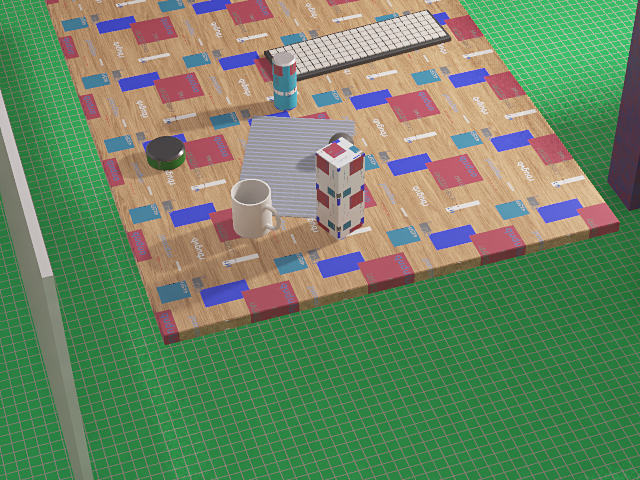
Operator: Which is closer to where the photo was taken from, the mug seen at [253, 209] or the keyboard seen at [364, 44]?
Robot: The mug.
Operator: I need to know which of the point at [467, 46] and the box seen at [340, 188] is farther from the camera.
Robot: The point at [467, 46].
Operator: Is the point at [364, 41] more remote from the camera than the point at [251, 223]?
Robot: Yes.
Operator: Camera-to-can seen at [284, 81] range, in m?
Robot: About 3.18 m.
